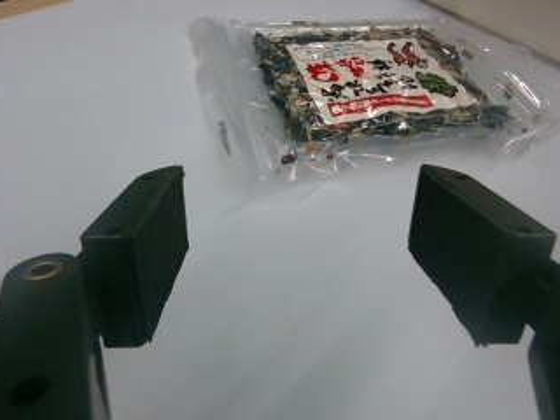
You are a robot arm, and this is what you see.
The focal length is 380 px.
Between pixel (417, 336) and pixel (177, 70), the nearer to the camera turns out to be pixel (417, 336).
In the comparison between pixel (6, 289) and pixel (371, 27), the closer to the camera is pixel (6, 289).
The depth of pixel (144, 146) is 243 millimetres.
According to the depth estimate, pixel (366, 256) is 207 millimetres from the camera.
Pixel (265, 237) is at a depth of 209 millimetres.
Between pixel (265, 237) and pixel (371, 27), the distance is 243 millimetres.
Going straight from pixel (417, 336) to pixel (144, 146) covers 193 millimetres.
